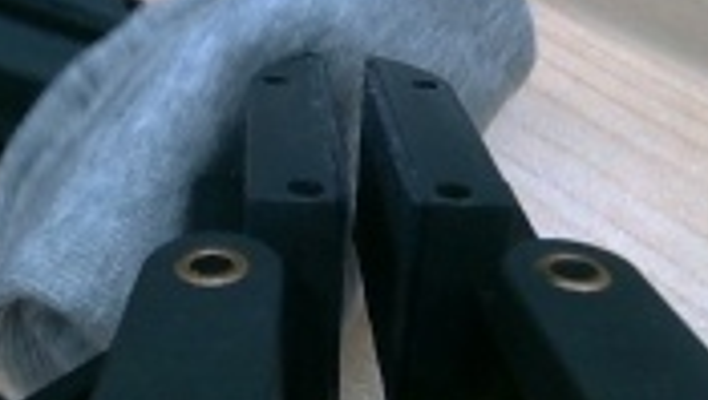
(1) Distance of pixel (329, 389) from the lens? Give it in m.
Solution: The depth is 0.077 m.
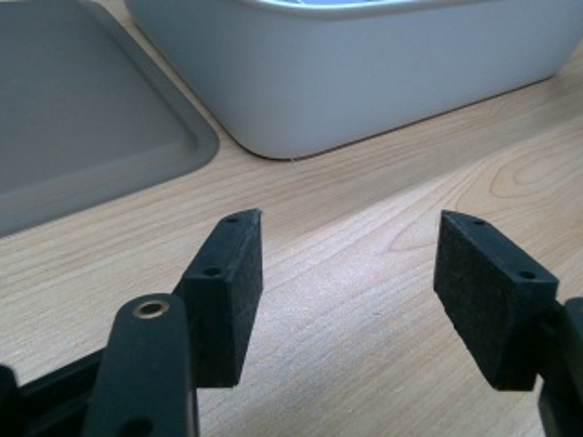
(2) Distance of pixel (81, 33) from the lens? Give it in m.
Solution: The depth is 0.282 m.
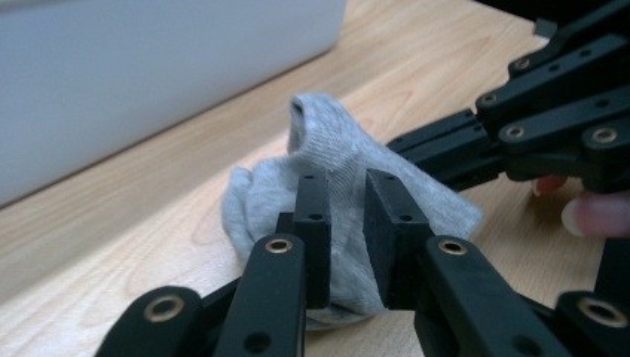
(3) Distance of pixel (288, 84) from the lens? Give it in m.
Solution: The depth is 0.219 m.
